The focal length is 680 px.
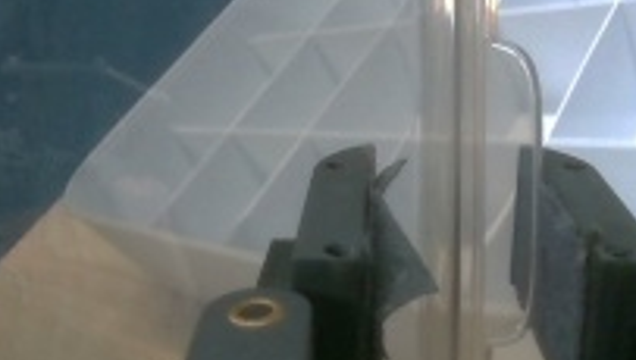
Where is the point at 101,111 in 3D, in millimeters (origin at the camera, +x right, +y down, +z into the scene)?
(-72, -23, 236)

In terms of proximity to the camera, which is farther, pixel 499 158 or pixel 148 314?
pixel 148 314

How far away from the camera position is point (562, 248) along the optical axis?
0.259 ft

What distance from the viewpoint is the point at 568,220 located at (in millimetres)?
78

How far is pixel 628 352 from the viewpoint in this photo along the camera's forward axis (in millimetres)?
71

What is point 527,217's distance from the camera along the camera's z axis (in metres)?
0.089

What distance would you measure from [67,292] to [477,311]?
203 millimetres

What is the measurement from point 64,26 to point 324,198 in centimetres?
18.4

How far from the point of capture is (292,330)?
0.222ft

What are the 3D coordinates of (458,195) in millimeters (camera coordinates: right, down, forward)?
(17, 2, 83)

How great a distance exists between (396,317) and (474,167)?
21 millimetres

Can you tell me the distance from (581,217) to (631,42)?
225 mm

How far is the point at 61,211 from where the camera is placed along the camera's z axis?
0.257m

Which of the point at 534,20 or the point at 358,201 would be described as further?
the point at 534,20

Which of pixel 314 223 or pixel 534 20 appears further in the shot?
pixel 534 20

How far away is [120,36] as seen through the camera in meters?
0.224

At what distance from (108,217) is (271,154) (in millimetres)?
76

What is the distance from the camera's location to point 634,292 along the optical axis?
0.069 meters

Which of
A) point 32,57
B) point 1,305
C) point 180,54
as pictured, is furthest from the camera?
point 1,305

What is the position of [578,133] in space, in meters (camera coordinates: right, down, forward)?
(0.097, -0.017, 0.244)

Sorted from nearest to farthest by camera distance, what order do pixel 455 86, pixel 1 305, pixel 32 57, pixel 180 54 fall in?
pixel 455 86 → pixel 180 54 → pixel 32 57 → pixel 1 305

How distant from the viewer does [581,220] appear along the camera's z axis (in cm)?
7.6
